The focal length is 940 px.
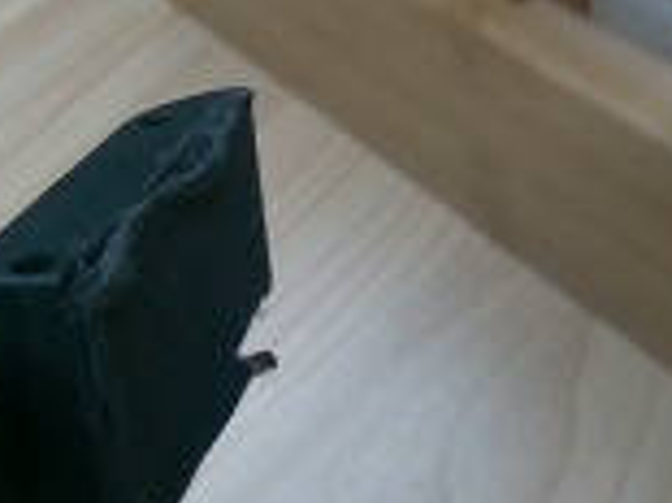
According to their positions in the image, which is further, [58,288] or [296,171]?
[296,171]

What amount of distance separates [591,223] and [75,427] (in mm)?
115

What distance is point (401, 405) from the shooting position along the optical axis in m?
0.200

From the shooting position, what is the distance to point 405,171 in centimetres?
23.0

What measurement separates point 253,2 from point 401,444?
0.110m

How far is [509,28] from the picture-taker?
5.80 inches

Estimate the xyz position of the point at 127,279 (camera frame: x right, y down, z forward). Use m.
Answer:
(-0.015, 0.002, 0.076)

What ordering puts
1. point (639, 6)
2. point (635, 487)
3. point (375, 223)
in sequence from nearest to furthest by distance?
point (639, 6), point (635, 487), point (375, 223)

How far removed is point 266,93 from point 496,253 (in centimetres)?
8.5

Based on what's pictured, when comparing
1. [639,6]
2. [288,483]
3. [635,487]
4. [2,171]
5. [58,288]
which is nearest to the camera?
[58,288]

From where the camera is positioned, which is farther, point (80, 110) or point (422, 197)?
point (80, 110)

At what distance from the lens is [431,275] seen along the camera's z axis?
0.214 m

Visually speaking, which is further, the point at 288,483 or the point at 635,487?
the point at 288,483

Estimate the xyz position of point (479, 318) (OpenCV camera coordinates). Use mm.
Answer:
(31, 15, 205)

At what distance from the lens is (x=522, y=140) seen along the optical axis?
165mm

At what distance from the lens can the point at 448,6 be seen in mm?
154

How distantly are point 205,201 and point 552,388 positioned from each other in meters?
0.123

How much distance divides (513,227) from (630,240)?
4.2 centimetres

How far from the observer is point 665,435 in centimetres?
17.9

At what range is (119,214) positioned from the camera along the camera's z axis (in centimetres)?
7.7

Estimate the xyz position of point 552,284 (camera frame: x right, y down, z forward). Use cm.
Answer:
(4.8, 0.7, 20.3)

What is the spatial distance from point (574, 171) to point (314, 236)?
8.6 cm

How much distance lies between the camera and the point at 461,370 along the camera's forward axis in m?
0.199
